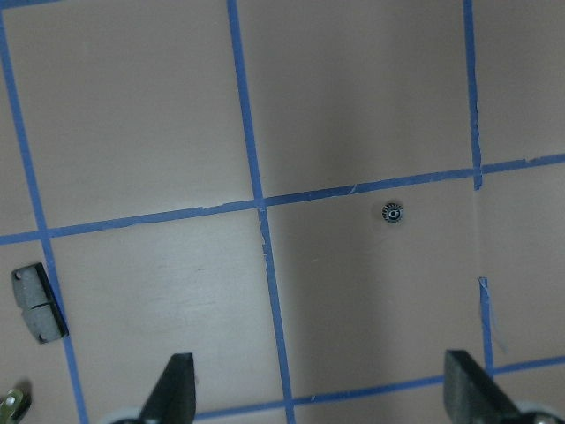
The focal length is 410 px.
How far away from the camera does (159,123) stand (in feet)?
1.430

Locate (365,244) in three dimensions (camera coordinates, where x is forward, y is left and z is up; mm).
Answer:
(461, -90, -34)

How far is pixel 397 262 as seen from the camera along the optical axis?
465 mm

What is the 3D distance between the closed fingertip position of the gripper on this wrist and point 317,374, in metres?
0.350

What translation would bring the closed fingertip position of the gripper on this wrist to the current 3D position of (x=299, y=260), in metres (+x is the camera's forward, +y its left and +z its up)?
(0.302, -0.004, 0.005)

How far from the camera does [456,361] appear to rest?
5.31 inches

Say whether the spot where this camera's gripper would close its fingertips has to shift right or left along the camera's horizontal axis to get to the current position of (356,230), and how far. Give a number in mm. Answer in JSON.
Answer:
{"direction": "right", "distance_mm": 67}

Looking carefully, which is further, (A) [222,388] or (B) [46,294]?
(A) [222,388]

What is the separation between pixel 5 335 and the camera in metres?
0.465

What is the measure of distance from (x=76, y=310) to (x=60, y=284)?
3.4cm

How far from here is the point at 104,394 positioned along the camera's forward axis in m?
0.479

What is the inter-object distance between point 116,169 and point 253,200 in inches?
5.99

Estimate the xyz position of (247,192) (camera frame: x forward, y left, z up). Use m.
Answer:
(0.449, 0.041, 0.024)

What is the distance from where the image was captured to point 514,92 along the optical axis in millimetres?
441

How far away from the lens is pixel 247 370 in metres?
0.480

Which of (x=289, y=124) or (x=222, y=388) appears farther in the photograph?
(x=222, y=388)

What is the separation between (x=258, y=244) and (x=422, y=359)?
0.238 m

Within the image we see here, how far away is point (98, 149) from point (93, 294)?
162 millimetres

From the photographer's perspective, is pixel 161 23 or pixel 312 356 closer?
pixel 161 23

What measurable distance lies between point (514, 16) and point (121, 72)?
1.368ft

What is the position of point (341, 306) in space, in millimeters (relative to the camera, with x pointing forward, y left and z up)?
(471, -65, -107)

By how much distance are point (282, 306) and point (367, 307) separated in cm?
9.9

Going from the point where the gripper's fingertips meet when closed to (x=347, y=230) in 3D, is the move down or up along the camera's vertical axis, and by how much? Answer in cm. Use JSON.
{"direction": "up", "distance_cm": 3.8}

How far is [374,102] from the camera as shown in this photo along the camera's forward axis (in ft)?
1.440

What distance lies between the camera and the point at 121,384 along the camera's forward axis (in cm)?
47.8
